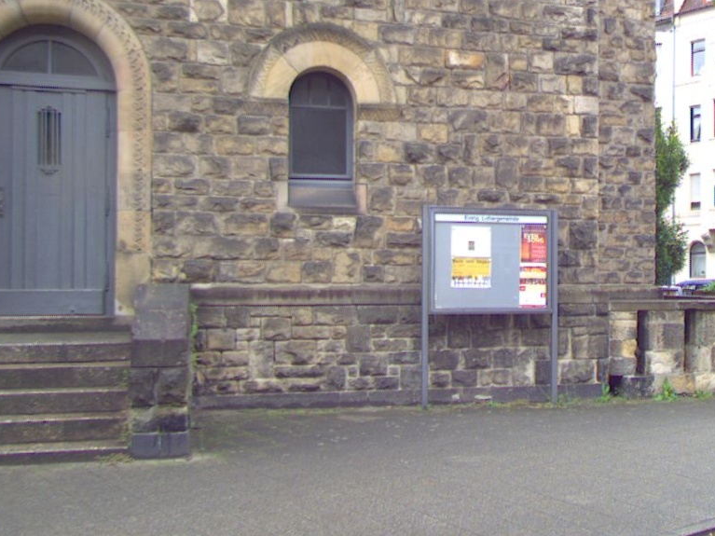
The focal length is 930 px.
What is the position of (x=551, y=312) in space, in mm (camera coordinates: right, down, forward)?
(2091, 458, 9749)

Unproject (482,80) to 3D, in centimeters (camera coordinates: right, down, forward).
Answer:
(136, -193, 982)

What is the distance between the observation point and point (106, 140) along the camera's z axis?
375 inches

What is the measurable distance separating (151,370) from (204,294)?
2304 millimetres

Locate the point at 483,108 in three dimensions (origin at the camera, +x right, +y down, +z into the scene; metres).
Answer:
(1.36, -1.64, 9.81)

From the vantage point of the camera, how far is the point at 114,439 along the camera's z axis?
721cm

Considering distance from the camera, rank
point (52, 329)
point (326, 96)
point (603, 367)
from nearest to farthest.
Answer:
1. point (52, 329)
2. point (603, 367)
3. point (326, 96)

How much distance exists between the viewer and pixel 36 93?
945 centimetres

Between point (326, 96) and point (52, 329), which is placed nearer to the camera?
point (52, 329)

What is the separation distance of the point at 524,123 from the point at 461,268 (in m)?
1.76

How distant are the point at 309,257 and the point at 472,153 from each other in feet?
6.59

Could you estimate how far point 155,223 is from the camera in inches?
365

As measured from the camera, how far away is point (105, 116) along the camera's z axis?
375 inches

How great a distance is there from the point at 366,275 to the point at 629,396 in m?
3.19

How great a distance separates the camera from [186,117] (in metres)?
9.27

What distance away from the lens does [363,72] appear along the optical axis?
965cm

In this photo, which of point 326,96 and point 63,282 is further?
point 326,96

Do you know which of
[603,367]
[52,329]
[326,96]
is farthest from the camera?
[326,96]

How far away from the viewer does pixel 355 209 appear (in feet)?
31.5

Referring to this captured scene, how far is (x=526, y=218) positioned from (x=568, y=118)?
1285 millimetres

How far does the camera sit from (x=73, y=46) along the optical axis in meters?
9.49

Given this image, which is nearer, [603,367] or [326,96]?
[603,367]

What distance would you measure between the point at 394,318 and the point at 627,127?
5918 mm
